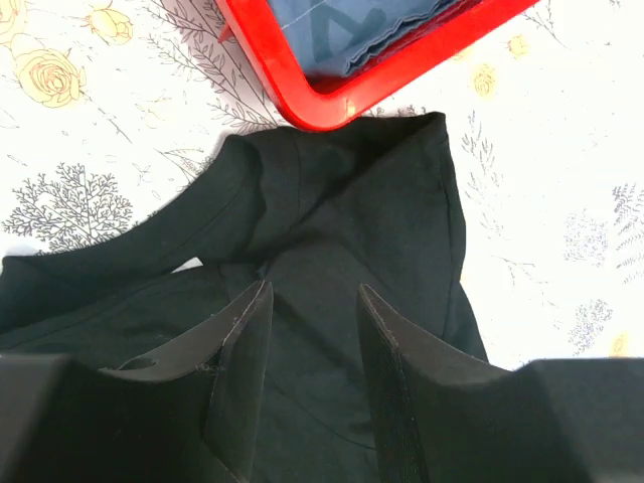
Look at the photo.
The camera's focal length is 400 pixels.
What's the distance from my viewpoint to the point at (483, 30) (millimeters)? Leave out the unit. 178
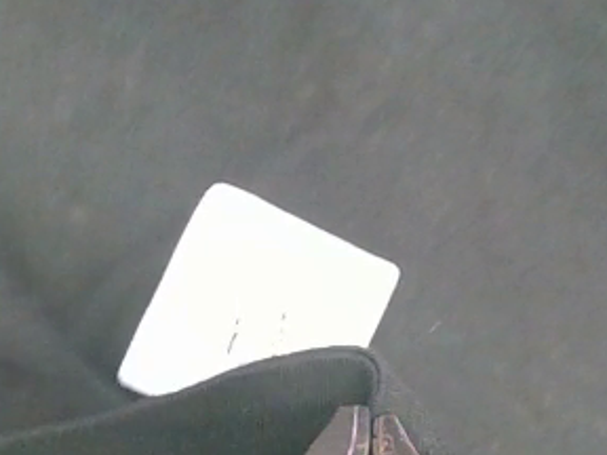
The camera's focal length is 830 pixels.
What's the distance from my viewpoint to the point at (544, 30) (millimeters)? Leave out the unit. 215
